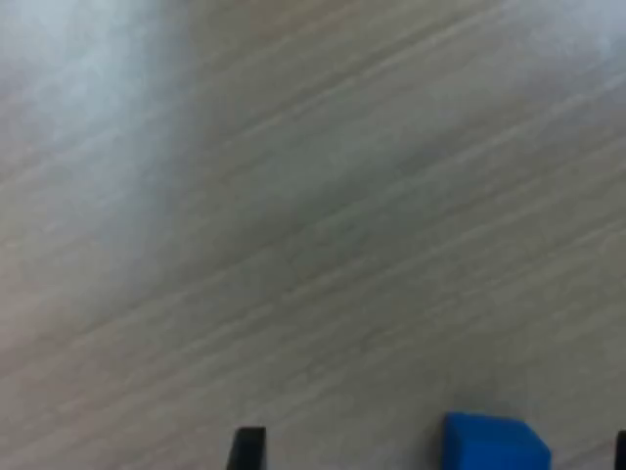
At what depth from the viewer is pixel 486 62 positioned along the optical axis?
0.190 meters

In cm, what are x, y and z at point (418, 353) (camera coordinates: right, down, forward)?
(3.4, 3.8, 19.5)

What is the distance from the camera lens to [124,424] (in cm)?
19.9

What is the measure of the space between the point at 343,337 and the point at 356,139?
2.53 inches

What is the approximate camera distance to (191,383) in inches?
7.77

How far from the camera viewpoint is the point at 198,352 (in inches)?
7.75

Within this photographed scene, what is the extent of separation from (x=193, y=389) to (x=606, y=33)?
6.83 inches

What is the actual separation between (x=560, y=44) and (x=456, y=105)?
0.121 feet

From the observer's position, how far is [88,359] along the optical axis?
0.651 ft

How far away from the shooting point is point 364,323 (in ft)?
0.639

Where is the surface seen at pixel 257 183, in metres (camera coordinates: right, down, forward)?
(-0.018, -0.017, 0.194)

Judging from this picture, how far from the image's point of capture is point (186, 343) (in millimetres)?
197

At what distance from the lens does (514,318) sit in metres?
0.193

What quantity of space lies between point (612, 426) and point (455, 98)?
116 millimetres

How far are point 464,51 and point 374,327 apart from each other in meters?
0.092

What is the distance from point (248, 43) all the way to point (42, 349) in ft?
0.395

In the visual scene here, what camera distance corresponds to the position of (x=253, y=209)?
0.194 meters

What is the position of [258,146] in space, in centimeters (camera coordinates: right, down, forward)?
(-1.7, -2.9, 19.4)
